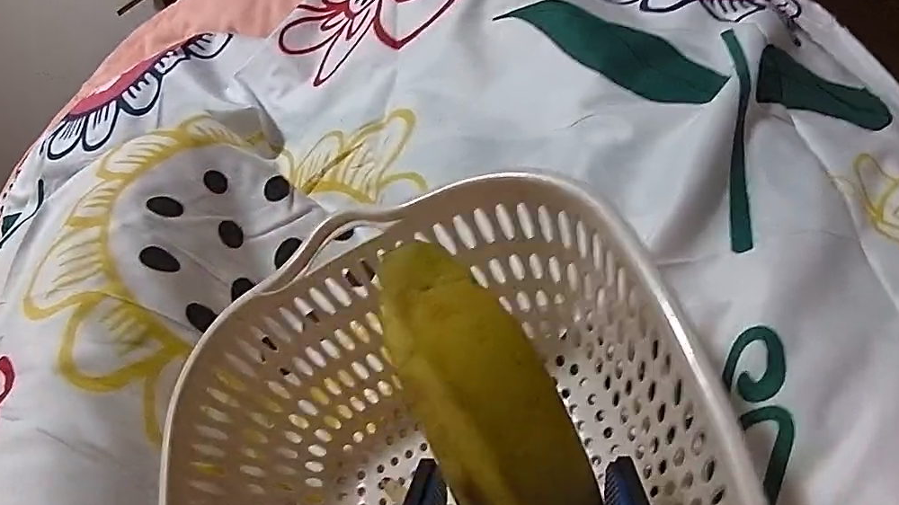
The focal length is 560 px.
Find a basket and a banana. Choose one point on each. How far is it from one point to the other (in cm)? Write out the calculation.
Basket: at (259, 423), depth: about 18.7 cm
Banana: at (502, 450), depth: about 9.9 cm
Offset in the image plane: about 9.5 cm
Depth offset = 18.7 - 9.9 = 8.8 cm
Total distance = sqrt(offset in the image plane^2 + depth offset^2) = sqrt(9.5^2 + 8.8^2) = 12.9 cm
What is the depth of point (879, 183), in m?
0.223
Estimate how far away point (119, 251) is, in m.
0.200
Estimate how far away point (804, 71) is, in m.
0.288
